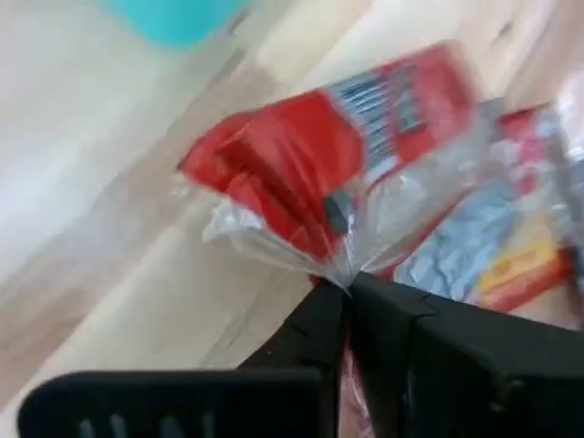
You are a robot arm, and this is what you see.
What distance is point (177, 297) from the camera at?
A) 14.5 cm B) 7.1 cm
A
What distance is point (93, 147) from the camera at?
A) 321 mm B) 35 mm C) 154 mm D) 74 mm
C
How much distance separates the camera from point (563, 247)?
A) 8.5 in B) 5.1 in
A
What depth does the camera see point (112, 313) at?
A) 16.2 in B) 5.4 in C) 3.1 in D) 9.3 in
B
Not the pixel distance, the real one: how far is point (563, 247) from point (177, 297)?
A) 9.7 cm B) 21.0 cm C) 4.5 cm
B
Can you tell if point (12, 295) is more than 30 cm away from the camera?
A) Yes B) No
B
